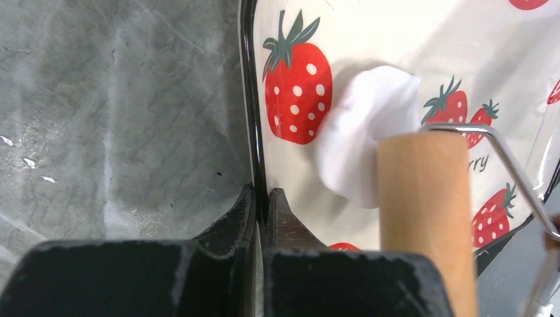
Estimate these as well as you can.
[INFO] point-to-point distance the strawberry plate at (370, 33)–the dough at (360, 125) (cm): 5
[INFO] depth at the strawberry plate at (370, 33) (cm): 15
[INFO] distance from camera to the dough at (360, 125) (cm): 16
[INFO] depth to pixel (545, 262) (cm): 48
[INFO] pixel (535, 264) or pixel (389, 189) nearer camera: pixel (389, 189)
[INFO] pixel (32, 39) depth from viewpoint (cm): 10
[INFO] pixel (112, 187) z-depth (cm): 13
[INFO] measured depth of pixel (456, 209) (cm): 12
